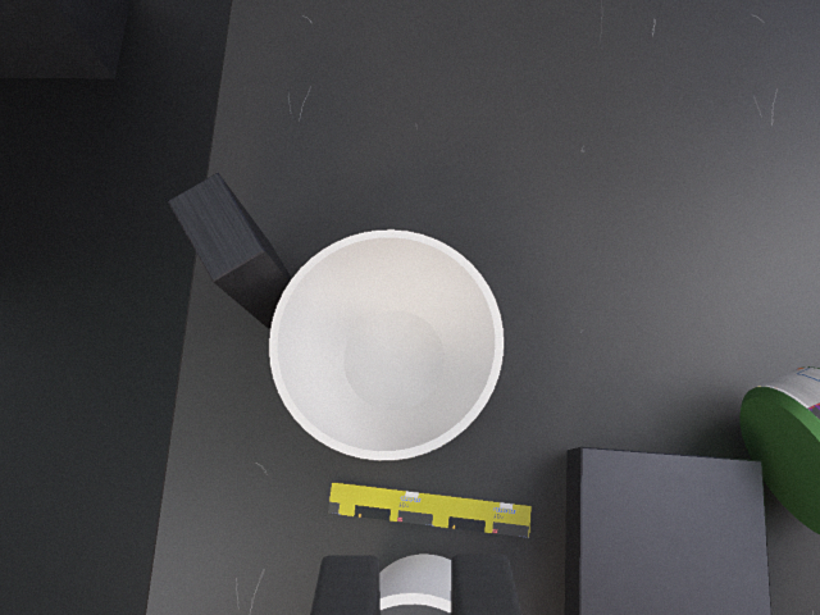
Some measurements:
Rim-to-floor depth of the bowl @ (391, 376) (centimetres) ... 6 centimetres
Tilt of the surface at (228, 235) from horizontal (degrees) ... 0°
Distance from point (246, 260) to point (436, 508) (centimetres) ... 18 centimetres
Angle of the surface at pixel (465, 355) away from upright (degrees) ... 41°
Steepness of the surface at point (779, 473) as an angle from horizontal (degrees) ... 90°
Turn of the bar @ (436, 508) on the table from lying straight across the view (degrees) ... 6°
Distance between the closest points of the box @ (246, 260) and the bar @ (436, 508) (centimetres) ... 10 centimetres
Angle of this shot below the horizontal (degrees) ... 74°
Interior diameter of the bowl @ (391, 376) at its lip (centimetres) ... 12 centimetres
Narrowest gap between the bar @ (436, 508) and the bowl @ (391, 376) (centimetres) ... 3 centimetres
